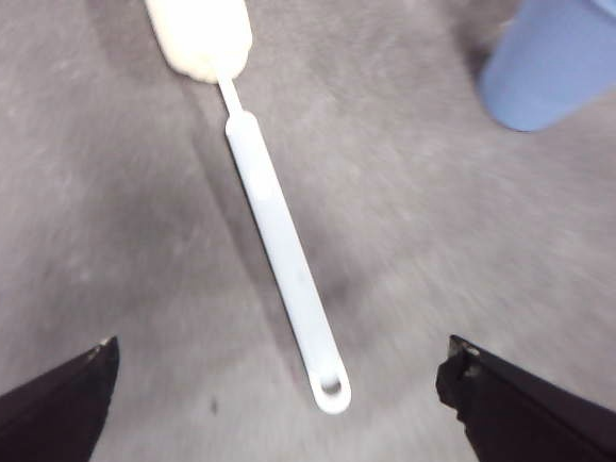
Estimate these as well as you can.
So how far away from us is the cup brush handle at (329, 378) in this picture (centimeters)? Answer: 25.5
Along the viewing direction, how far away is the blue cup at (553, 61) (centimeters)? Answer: 27.6
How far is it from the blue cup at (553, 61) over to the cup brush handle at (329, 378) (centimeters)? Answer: 21.9
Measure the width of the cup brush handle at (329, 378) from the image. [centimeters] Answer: 1.8
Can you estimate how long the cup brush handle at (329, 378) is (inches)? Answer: 6.9
